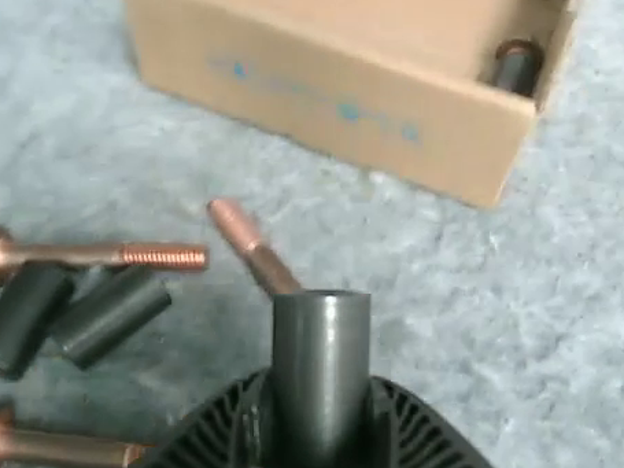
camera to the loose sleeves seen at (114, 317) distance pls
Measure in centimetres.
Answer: I'd estimate 18.9 cm.
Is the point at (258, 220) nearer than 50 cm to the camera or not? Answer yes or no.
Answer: Yes
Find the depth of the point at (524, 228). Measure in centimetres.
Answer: The point at (524, 228) sits about 22.8 cm away.
